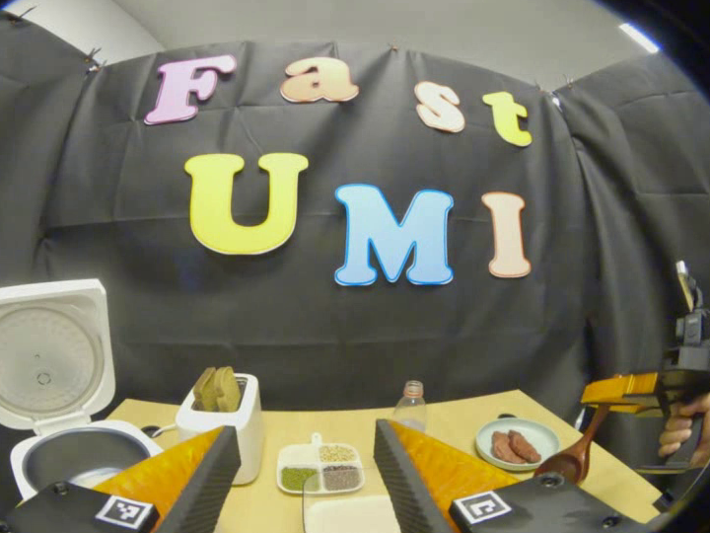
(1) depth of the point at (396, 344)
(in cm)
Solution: 94.6 cm
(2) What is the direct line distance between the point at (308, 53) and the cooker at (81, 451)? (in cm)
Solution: 143.2 cm
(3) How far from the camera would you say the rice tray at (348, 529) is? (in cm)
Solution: 34.3 cm
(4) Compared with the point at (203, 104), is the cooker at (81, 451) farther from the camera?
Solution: No
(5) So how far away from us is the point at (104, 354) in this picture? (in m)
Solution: 0.370 m
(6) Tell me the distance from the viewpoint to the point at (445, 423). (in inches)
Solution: 28.7 in
